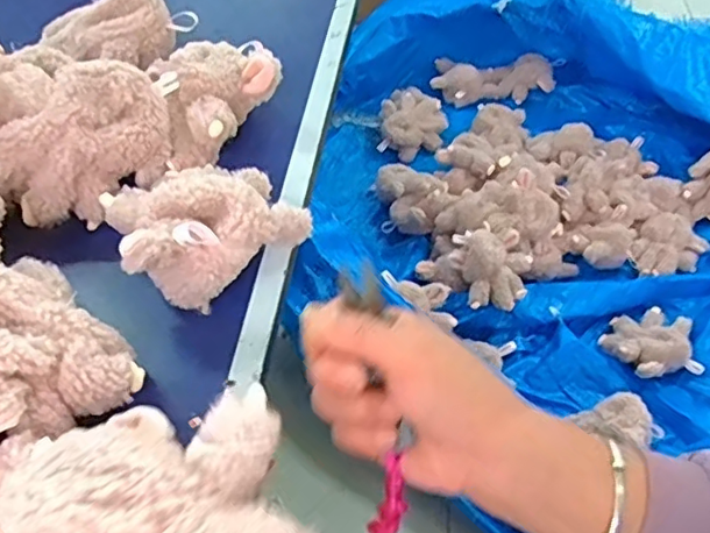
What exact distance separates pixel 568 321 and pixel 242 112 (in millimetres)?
673

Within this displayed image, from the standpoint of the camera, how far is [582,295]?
3.368 ft

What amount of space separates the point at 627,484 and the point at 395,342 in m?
0.136

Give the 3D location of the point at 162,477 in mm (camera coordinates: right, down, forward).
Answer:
(-75, 82, 256)

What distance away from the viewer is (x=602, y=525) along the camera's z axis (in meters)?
0.332

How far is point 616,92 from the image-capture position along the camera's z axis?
4.228ft

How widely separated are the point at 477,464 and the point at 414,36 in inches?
47.36

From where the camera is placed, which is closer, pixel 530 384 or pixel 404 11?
pixel 530 384

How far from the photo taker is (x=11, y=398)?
332 millimetres

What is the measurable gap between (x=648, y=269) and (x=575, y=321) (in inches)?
6.81

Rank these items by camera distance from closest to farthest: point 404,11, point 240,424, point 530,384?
1. point 240,424
2. point 530,384
3. point 404,11

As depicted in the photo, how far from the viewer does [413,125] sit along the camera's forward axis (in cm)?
128.3

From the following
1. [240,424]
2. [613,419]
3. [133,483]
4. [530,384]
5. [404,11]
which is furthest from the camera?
[404,11]

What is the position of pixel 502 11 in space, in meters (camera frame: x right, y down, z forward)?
(0.285, -0.494, 1.280)

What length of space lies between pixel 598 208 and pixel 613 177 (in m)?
0.059

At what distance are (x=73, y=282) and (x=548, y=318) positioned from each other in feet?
2.454

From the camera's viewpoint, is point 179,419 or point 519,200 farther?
point 519,200

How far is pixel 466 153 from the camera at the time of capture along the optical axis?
3.860 ft

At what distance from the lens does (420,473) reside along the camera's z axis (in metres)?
0.343

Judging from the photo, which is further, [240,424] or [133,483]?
[240,424]

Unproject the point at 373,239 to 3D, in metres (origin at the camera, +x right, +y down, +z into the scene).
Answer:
(0.032, -0.048, 1.164)

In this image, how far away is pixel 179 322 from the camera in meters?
0.443

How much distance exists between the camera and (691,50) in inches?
44.74
